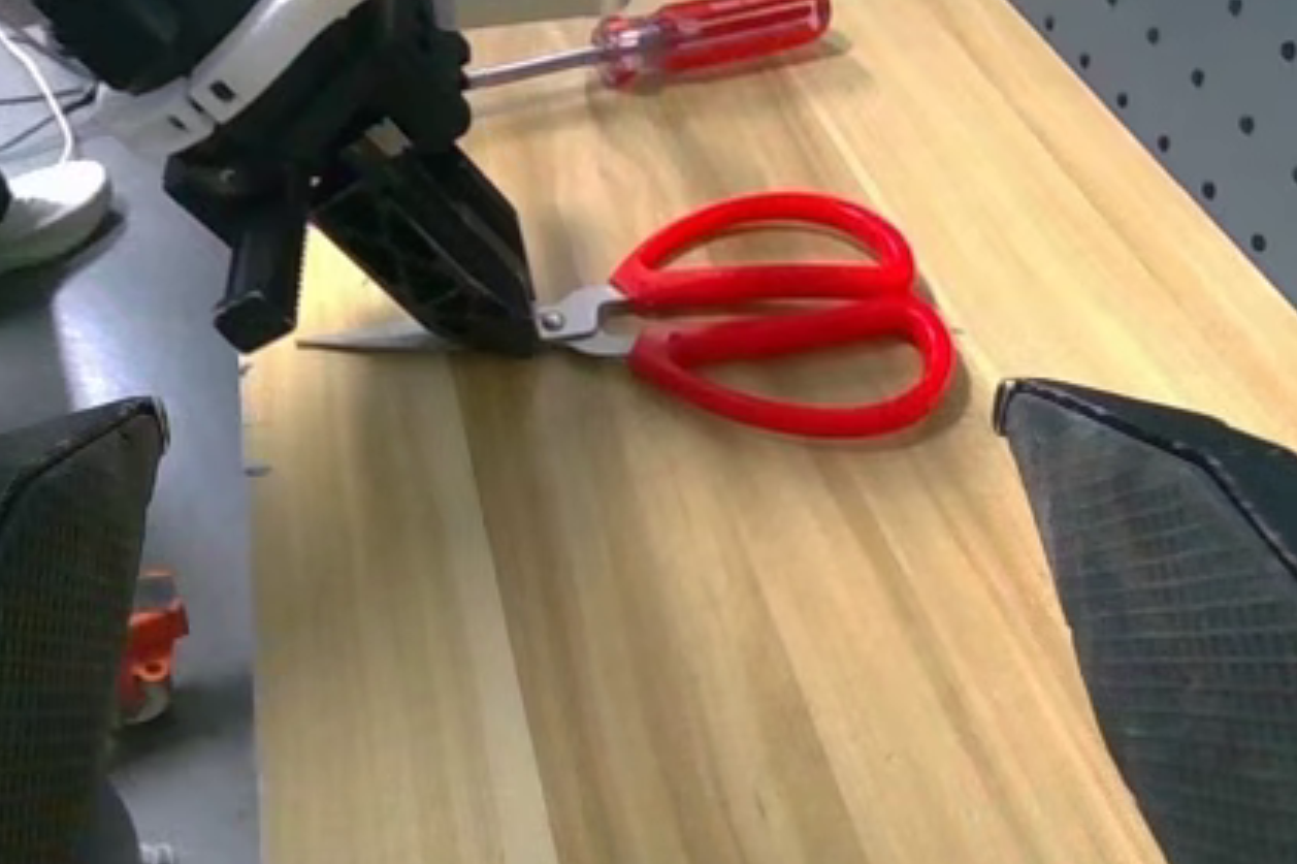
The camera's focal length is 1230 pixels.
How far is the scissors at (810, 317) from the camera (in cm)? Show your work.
Actual size: about 8.7 cm
Edges: (629, 257), (953, 365)
Size in pixels = sqrt((953 - 629)^2 + (365 - 257)^2) = 342 px
Depth = focal length * actual size / size in pixels = 1230 * 8.7 / 342 = 31.3 cm
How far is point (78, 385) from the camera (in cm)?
124.3
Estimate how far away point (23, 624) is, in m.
0.075
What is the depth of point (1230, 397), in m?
0.306
